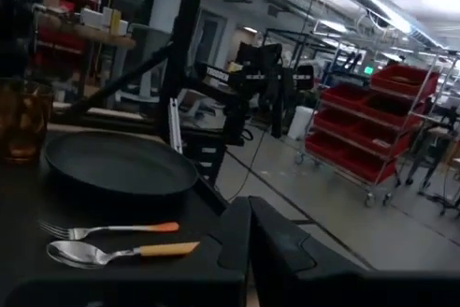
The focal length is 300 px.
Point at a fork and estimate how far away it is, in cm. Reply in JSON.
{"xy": [61, 233], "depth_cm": 34.8}
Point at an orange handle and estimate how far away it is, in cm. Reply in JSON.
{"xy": [171, 249], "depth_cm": 37.5}
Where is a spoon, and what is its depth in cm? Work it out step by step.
Position in the image: (78, 254)
Edge pixels: (48, 254), (170, 255)
Apparent size = √((170 − 48)² + (255 − 254)²) = 122 px
Real size ≈ 13.3 cm
Distance = focal length × real size ÷ apparent size = 300 × 13.3 ÷ 122 = 32.7 cm
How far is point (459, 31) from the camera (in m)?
4.809
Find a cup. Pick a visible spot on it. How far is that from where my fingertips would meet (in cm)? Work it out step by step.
Where the fingertips would meet: at (253, 215), depth ≈ 11.0 cm
Cup: at (20, 97), depth ≈ 43.6 cm
Forward = object depth − fingertip depth = 43.6 − 11.0 = 32.6 cm
Right of the fingertips ≈ -30.8 cm
Down from the fingertips ≈ -11.2 cm
Straight-line distance = √(forward² + right² + down²) = √(32.6² + (-30.8)² + (-11.2)²) = 46.2 cm
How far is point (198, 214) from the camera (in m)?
0.481
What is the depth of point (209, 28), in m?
4.599
